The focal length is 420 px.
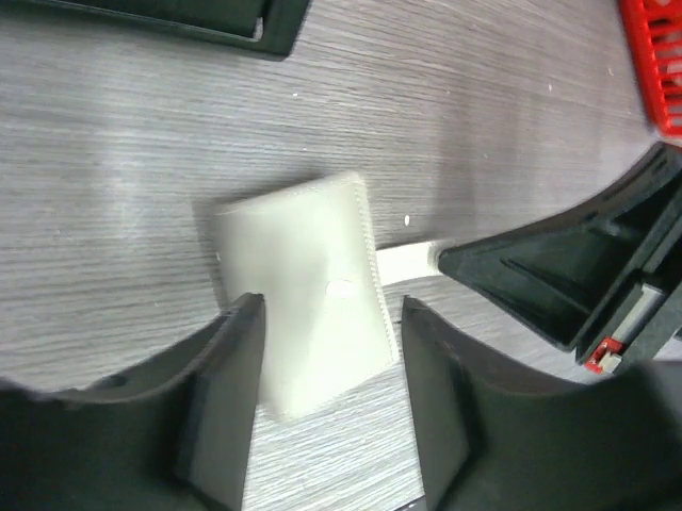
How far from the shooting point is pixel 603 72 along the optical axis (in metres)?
0.354

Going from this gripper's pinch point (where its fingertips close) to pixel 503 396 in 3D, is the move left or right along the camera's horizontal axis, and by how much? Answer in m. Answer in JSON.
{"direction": "right", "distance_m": 0.027}

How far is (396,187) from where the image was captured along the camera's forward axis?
0.791 ft

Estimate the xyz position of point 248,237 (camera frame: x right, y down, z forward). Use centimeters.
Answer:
(-4.1, -0.9, 18.3)

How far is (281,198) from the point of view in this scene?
186 millimetres

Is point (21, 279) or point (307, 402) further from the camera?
point (307, 402)

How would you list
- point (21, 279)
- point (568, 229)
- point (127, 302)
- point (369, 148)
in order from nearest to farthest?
point (21, 279), point (127, 302), point (568, 229), point (369, 148)

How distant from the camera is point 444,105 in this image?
0.255m

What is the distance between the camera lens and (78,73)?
0.497 ft

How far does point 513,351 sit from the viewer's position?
0.326 meters

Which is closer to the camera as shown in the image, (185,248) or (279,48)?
(279,48)

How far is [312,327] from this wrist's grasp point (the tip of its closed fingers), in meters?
0.053

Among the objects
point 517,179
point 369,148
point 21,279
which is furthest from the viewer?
point 517,179

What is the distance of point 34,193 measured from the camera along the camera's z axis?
148 millimetres

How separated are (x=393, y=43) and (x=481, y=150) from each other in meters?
0.094

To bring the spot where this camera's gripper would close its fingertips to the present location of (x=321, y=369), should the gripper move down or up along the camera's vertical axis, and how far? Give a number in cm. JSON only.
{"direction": "down", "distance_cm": 3.7}

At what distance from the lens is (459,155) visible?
26.7 centimetres

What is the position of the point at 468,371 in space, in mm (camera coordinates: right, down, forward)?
(25, 22, 82)

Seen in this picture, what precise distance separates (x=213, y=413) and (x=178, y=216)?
0.111m

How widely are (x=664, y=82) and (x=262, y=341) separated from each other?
429 mm

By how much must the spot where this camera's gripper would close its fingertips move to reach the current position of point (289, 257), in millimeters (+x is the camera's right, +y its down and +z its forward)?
(-20, -19, 39)

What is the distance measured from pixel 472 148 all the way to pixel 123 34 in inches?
8.08

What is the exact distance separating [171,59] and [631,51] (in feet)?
1.314

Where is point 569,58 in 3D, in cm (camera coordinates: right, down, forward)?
(17.8, -15.6, 32.4)

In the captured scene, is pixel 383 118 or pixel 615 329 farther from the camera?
pixel 383 118

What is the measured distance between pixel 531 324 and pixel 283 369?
128mm

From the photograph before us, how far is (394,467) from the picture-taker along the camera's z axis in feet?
0.874
